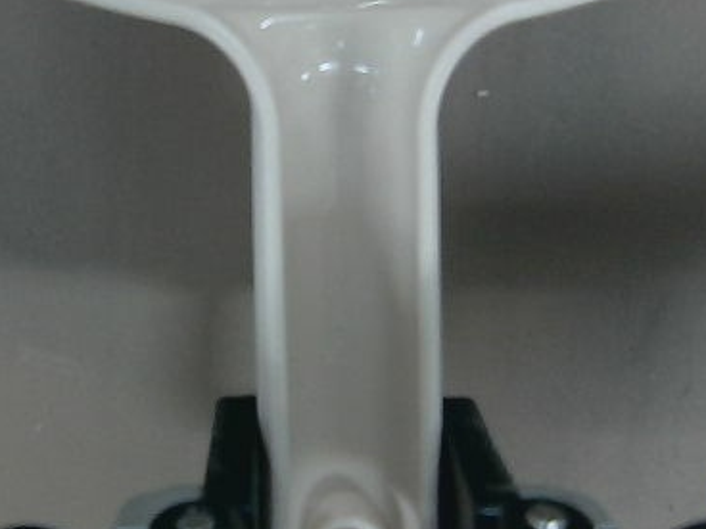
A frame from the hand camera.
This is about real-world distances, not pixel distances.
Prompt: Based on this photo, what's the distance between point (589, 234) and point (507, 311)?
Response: 3cm

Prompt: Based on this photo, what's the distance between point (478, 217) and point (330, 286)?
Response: 8cm

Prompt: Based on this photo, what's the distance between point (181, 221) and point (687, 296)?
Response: 13cm

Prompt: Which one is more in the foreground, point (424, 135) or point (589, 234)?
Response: point (424, 135)

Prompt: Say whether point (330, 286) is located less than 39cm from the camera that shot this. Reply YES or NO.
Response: YES

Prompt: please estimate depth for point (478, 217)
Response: 22cm

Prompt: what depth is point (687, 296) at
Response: 23cm

